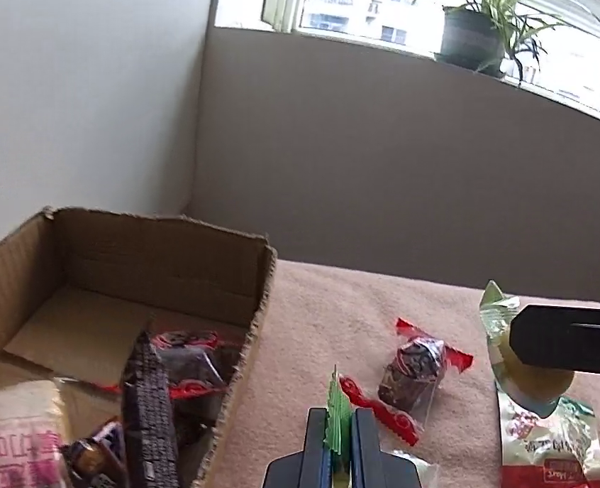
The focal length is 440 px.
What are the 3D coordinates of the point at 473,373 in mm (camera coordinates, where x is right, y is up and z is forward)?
(115, -84, 266)

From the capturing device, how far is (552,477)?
18.4 cm

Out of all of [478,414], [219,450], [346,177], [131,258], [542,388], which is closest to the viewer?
[542,388]

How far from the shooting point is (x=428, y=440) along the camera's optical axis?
0.214m

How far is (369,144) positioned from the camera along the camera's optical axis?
71.7 cm

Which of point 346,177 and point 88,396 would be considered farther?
point 346,177

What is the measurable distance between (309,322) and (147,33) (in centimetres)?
40.3

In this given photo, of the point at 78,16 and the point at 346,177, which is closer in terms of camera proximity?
the point at 78,16

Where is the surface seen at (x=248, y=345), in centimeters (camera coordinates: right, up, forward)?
(-2.2, -4.1, 17.7)

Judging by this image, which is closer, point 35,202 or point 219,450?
point 219,450

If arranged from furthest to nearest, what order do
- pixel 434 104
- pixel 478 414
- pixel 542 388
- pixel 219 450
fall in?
pixel 434 104 > pixel 478 414 > pixel 219 450 > pixel 542 388

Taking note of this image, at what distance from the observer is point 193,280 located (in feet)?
0.891

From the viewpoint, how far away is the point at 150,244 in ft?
0.880

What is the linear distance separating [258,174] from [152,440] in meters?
0.656

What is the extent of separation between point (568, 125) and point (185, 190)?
26.84 inches

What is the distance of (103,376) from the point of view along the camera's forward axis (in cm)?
22.0

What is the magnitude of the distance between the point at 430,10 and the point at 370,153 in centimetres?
88.5

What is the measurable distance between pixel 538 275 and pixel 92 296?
31.37 inches

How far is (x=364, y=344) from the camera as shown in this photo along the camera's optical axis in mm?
280

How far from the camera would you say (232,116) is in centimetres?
72.0

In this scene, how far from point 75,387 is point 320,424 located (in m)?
0.167

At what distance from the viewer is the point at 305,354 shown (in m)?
0.265

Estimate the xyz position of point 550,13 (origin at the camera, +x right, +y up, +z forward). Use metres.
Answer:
(0.811, 0.825, 1.169)
